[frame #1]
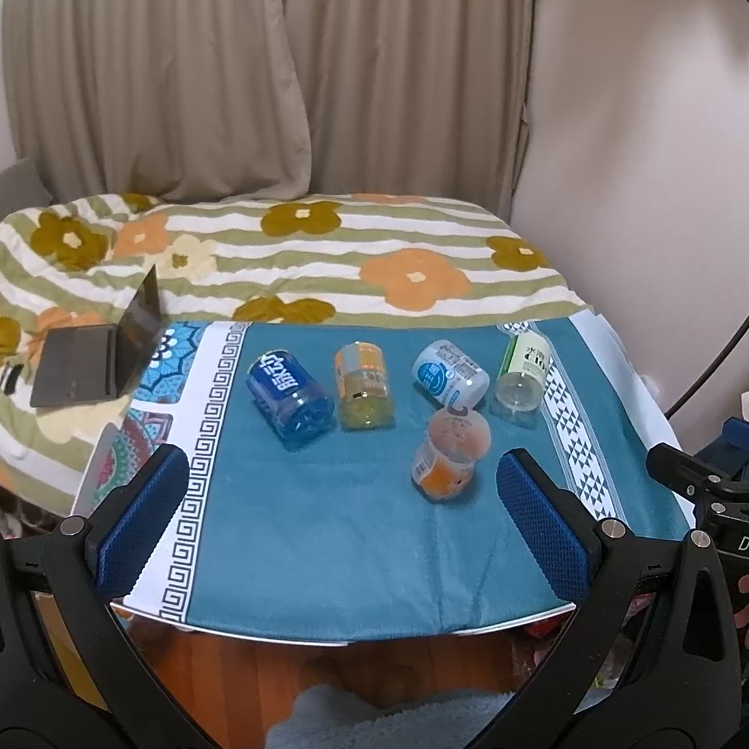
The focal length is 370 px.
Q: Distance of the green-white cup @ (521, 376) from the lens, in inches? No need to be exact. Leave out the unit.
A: 15
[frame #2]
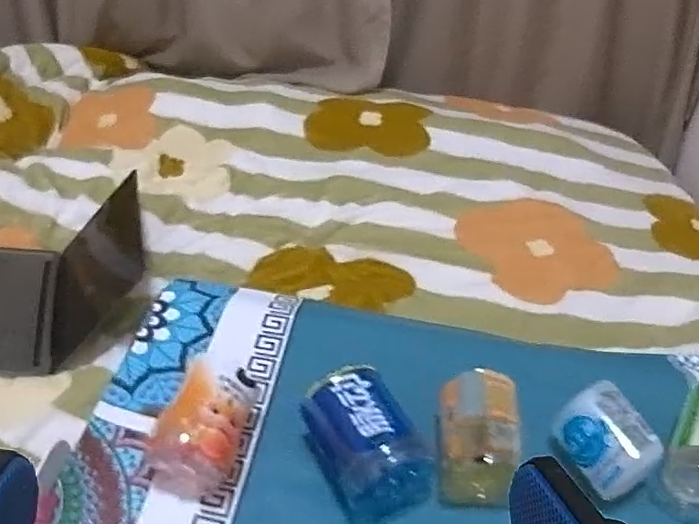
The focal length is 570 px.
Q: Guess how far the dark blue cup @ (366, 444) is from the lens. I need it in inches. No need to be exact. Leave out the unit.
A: 13
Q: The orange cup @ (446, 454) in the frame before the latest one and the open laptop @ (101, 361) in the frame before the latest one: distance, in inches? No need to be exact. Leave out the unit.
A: 31
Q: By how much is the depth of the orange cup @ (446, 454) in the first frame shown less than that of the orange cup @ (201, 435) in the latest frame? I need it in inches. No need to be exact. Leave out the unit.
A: 2
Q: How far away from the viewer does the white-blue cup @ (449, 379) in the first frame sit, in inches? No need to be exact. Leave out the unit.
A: 15
